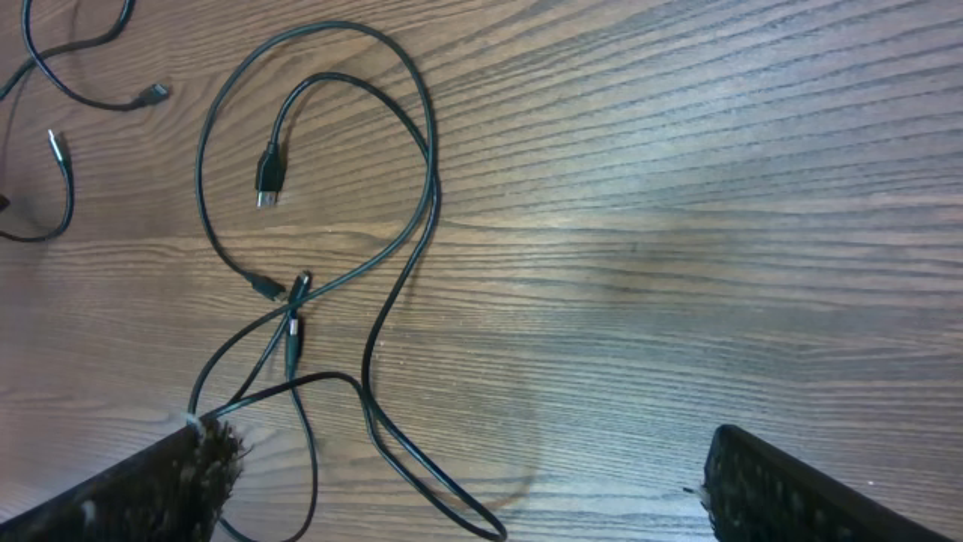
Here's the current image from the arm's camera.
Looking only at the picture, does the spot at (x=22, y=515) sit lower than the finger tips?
Yes

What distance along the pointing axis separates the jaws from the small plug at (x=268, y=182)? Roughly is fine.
Approximately 0.27 m

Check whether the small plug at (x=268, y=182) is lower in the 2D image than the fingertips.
No

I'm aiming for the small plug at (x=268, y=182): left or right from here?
Left

